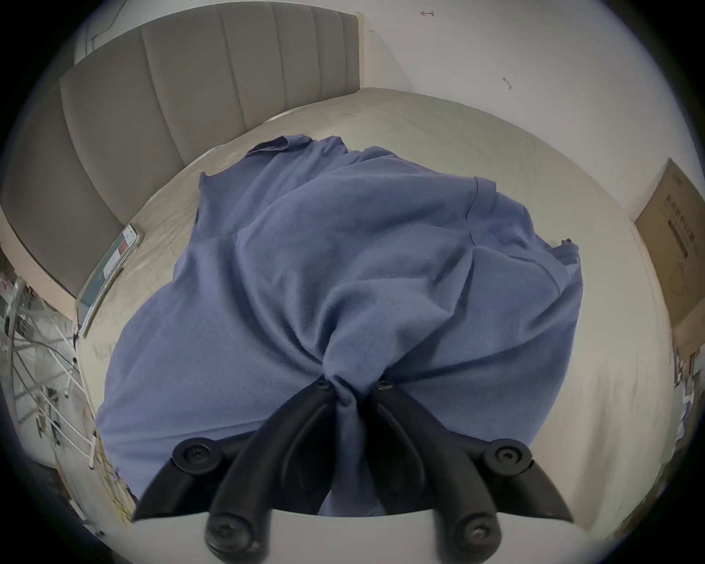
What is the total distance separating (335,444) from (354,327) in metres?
0.056

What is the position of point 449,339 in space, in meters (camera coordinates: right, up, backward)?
(0.055, -0.032, -0.108)

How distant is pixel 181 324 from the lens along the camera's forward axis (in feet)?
0.377

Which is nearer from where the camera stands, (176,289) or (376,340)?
(376,340)

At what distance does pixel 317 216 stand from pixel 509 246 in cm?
15.3

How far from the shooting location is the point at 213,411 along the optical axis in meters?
0.090

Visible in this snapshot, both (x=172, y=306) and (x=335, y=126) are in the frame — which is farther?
(x=335, y=126)

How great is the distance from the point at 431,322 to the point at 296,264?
0.084 meters

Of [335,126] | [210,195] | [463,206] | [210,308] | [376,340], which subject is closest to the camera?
[376,340]

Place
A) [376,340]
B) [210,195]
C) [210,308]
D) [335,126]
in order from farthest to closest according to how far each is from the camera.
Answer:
[335,126] > [210,195] > [210,308] > [376,340]

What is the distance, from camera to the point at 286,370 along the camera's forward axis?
10.2 cm

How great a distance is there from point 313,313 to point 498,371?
117 millimetres

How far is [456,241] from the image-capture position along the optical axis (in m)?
0.135

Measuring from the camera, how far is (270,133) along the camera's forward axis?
297 mm

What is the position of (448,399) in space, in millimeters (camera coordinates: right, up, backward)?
(52, -64, -95)

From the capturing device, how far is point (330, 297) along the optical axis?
4.25 inches

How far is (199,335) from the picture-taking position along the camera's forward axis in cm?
11.2

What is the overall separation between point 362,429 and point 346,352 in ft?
0.121

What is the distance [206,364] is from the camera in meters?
0.103

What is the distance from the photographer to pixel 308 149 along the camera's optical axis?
21.0 centimetres

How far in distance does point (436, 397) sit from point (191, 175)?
0.404 meters

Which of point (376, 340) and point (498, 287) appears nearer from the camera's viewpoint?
point (376, 340)

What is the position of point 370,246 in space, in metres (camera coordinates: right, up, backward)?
(0.011, 0.024, -0.132)
